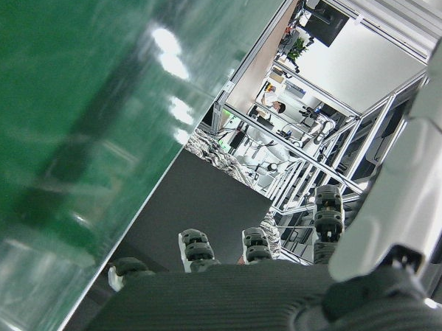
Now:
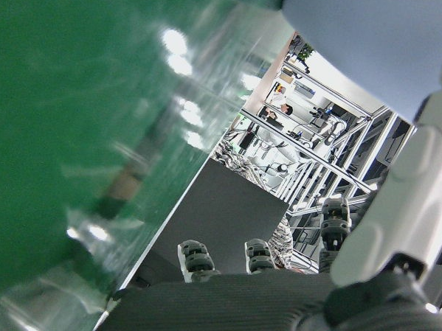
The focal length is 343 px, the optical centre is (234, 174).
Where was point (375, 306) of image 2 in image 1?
moved
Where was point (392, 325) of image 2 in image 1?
moved
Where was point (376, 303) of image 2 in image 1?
moved
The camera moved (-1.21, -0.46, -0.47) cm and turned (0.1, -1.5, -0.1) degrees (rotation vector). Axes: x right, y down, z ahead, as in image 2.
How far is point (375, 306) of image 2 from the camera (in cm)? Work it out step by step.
Match in image 1: it moved, so can't triangulate
Depth ≈ 9.7 cm
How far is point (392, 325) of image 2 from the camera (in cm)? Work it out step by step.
Match in image 1: it moved, so can't triangulate
Depth ≈ 9.4 cm
